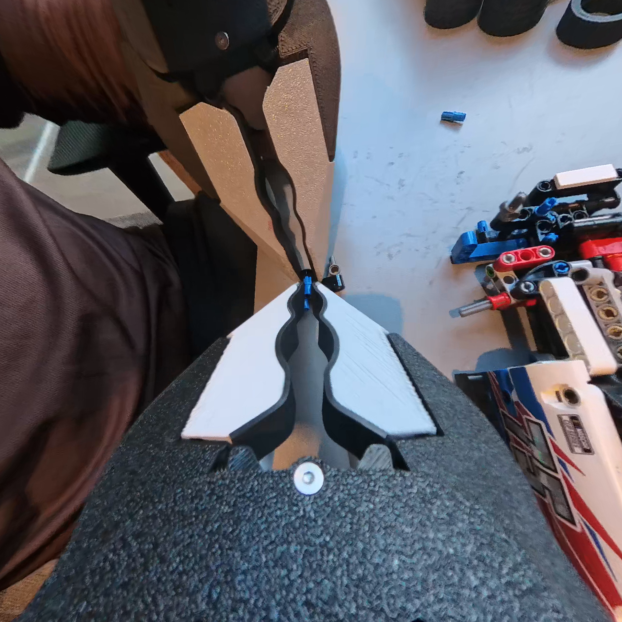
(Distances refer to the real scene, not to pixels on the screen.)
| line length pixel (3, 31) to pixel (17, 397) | 10.6 inches |
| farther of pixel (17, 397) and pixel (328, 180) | Pixel (17, 397) |
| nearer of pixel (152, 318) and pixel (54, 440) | Pixel (54, 440) |
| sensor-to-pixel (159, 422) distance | 2.6 inches |
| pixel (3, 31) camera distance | 7.7 inches |
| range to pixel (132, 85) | 8.5 inches |
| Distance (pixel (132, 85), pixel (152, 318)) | 7.7 inches |
